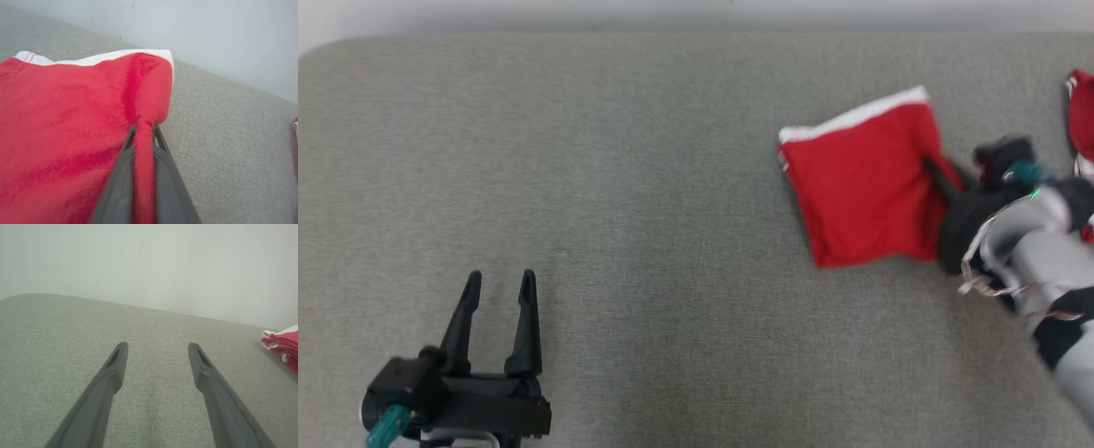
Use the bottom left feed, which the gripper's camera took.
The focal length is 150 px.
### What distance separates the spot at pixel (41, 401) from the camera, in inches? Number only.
6.2

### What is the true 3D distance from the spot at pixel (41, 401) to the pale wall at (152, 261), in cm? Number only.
48.4

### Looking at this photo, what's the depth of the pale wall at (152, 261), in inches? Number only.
19.6

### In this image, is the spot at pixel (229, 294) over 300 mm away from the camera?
Yes.

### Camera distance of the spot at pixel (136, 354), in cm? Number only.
23.0

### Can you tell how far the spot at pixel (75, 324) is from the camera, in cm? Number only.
27.3

